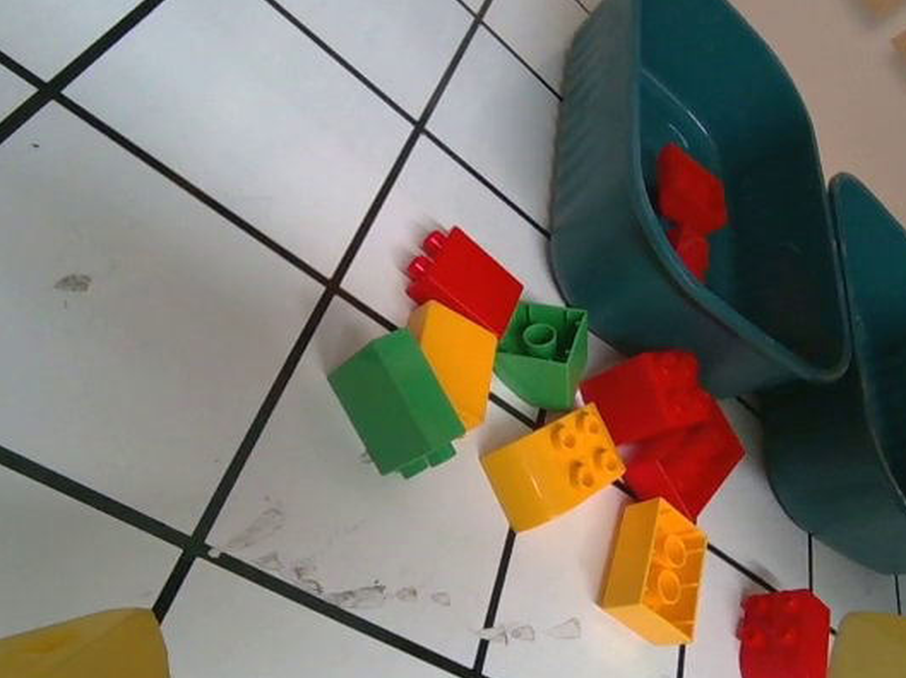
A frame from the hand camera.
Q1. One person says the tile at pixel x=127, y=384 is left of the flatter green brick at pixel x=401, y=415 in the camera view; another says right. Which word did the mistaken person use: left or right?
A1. right

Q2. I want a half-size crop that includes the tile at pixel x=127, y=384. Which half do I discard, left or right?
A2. right

